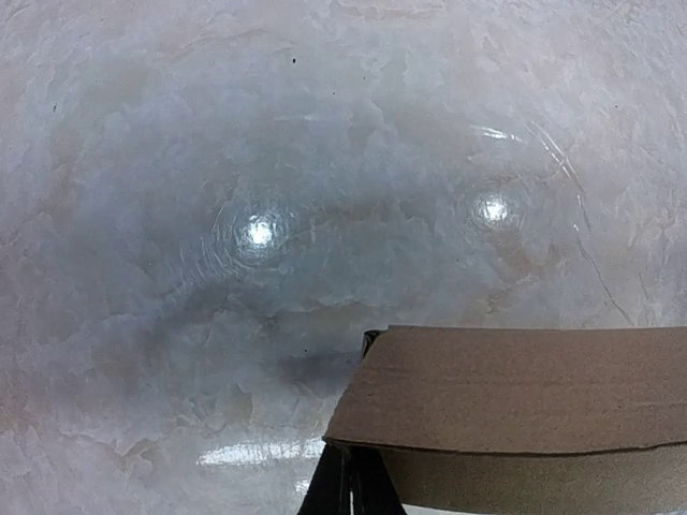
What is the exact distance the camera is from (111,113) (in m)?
0.187

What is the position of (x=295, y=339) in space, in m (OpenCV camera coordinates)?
(-0.025, 0.041, 0.188)

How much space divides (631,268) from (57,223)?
0.381 metres

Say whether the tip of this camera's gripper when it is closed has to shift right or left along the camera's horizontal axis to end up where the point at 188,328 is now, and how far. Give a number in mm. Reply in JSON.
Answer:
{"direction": "left", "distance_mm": 81}

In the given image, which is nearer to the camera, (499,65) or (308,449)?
(308,449)

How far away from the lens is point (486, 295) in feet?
0.671

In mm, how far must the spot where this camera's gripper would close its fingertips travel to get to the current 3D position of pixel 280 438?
102

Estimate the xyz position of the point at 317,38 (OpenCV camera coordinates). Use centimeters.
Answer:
(-1.7, -13.7, 21.0)

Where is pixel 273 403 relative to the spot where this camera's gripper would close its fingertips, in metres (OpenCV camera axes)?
(-0.038, 0.024, 0.088)

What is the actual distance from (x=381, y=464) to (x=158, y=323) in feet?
0.486

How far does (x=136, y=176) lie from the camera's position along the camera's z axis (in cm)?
18.6

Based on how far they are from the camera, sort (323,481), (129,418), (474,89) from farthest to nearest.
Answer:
(474,89) > (129,418) > (323,481)

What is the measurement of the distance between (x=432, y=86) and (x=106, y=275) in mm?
220

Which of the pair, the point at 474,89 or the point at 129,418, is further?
the point at 474,89

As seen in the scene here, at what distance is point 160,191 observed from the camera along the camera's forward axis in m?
0.187

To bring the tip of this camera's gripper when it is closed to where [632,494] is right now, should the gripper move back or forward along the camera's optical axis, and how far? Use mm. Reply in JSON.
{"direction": "back", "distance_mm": 24}

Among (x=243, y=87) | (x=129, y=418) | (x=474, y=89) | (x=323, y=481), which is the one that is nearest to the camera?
(x=323, y=481)

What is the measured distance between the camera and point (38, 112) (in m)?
0.180

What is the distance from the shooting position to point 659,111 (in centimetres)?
25.3

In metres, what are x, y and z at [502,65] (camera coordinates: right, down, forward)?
(0.111, -0.134, 0.227)

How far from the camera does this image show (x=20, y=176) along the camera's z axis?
174mm

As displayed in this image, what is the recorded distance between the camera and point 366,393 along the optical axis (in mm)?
94

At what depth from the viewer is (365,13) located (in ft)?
0.711

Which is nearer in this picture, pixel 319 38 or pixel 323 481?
pixel 323 481

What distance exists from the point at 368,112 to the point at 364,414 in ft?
0.564

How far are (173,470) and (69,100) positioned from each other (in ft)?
0.764

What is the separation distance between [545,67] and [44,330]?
0.379 meters
